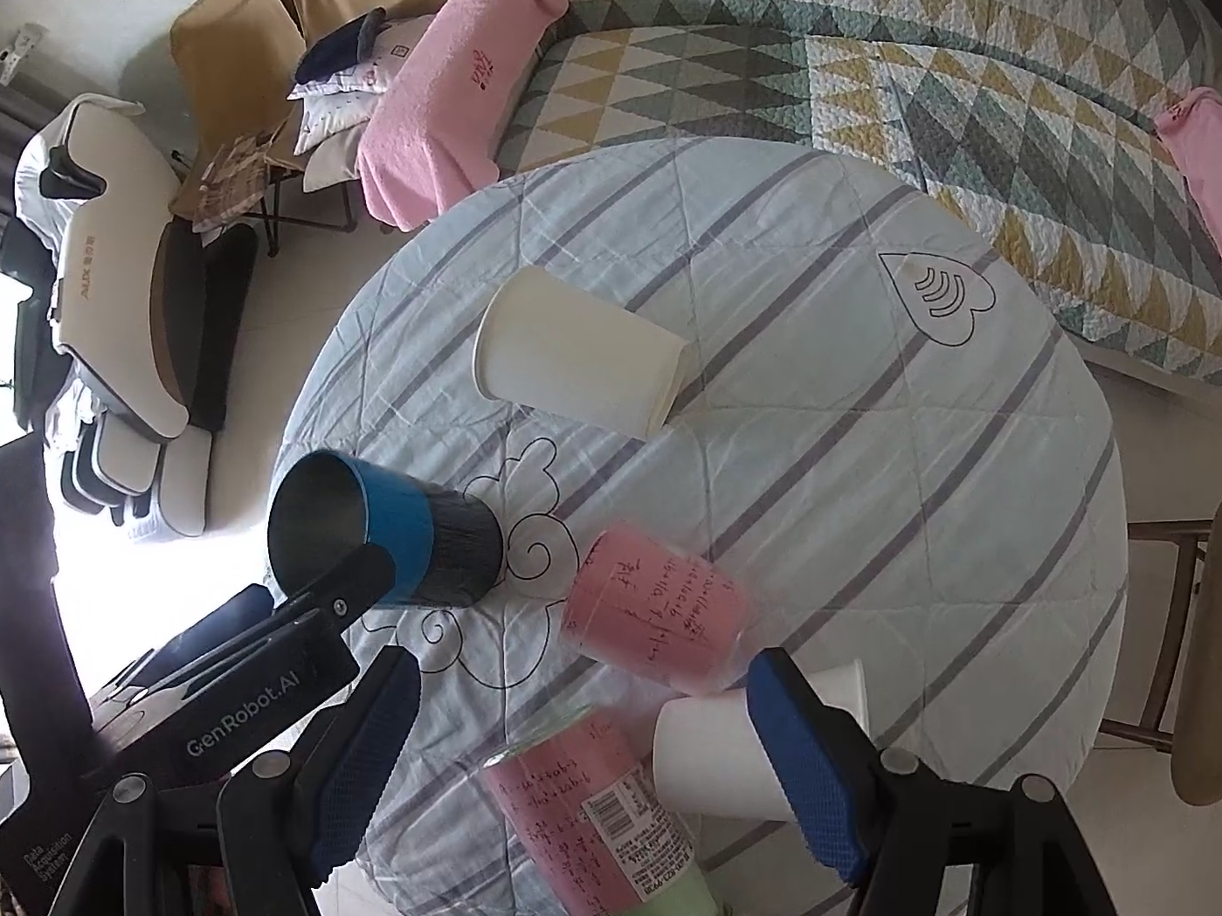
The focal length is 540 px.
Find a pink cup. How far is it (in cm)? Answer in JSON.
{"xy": [655, 612], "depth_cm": 20.3}
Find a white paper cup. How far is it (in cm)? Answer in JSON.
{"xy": [582, 368], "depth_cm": 23.0}
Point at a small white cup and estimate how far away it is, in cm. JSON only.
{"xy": [721, 759], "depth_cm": 18.7}
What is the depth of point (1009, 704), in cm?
19.3
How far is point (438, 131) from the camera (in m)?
0.59
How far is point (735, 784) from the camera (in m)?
0.18
